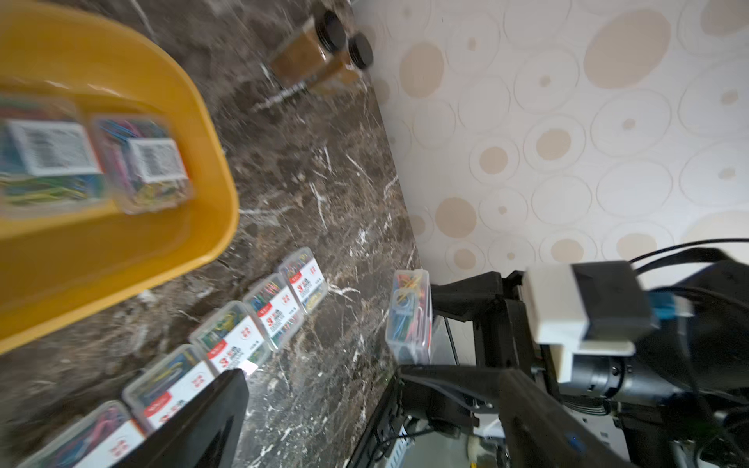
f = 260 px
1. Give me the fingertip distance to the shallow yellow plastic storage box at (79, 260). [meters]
about 0.237 meters
